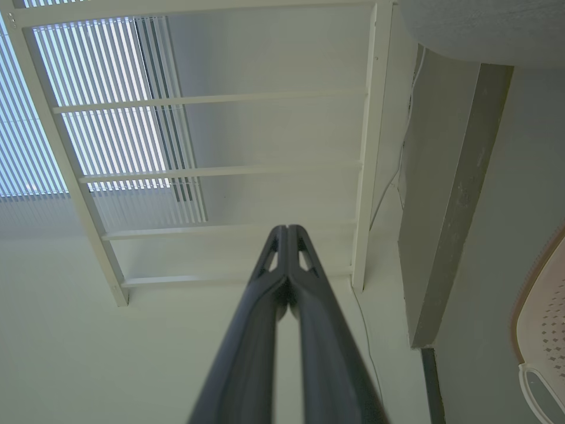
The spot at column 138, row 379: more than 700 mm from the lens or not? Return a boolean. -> true
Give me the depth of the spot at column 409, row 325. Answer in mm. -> Maybe 973 mm.
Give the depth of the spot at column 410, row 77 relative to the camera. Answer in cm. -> Looks like 88.2 cm.
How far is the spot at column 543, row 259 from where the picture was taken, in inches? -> I'd estimate 14.9 in.
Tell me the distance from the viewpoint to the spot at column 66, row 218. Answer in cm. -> Around 110.7 cm.
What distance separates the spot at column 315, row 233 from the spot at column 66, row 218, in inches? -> About 38.4 in.
